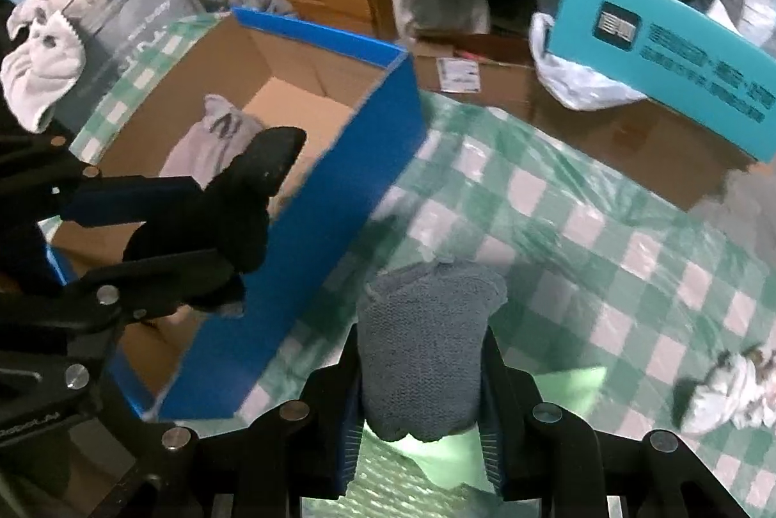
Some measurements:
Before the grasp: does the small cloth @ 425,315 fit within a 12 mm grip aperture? no
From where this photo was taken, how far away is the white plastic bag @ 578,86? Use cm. 44.0 cm
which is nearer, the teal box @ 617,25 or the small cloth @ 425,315 the small cloth
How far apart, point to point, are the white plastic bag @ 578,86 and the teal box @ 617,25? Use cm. 9.6 cm
